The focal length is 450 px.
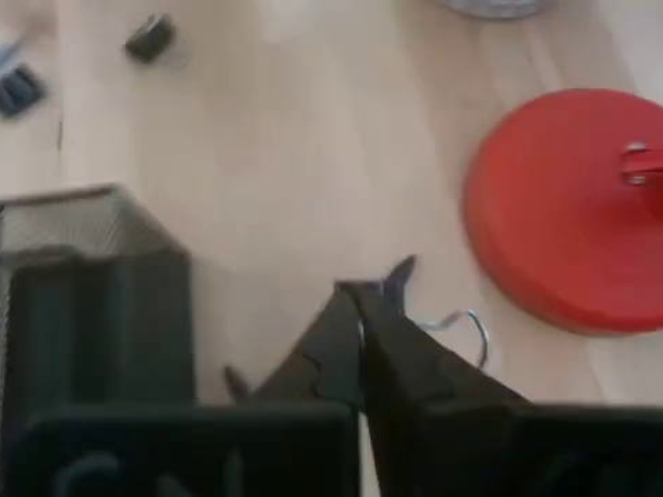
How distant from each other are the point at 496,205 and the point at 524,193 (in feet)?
0.055

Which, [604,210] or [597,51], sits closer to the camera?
[604,210]

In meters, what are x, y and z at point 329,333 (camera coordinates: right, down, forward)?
(-0.001, 0.015, 0.081)

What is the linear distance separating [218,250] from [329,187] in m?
0.078

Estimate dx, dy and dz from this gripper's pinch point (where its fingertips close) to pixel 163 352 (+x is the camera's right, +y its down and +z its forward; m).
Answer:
(-0.076, 0.026, 0.079)

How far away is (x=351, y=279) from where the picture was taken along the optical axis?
263mm

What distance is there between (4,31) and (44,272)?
237 mm

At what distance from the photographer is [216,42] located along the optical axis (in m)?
0.300

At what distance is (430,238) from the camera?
0.897ft

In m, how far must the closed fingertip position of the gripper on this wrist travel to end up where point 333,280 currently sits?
0.152

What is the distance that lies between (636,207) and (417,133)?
128 millimetres

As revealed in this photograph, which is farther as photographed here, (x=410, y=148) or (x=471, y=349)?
(x=410, y=148)

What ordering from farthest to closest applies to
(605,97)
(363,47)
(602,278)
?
(363,47)
(605,97)
(602,278)

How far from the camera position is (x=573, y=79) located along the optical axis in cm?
30.9

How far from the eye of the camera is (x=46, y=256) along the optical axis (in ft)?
0.533

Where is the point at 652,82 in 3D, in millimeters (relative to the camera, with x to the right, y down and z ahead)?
(215, -112, 312)

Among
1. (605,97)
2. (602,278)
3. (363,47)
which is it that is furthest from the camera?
(363,47)

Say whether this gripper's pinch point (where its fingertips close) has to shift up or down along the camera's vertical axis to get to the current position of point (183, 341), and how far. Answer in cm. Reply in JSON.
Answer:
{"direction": "down", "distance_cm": 3.0}

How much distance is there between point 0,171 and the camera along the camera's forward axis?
266mm

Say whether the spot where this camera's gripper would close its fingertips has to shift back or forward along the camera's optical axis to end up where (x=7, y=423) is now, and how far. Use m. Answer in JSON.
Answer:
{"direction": "forward", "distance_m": 0.037}

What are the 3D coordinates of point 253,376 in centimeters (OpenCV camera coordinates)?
(-4.3, 7.0, 24.4)

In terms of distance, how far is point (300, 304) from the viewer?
0.257 meters

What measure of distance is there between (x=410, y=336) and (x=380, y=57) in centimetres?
26.7

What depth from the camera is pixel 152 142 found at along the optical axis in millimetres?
278

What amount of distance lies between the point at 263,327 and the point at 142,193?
112 mm

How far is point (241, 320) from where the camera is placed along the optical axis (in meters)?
0.252

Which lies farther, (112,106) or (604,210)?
(112,106)
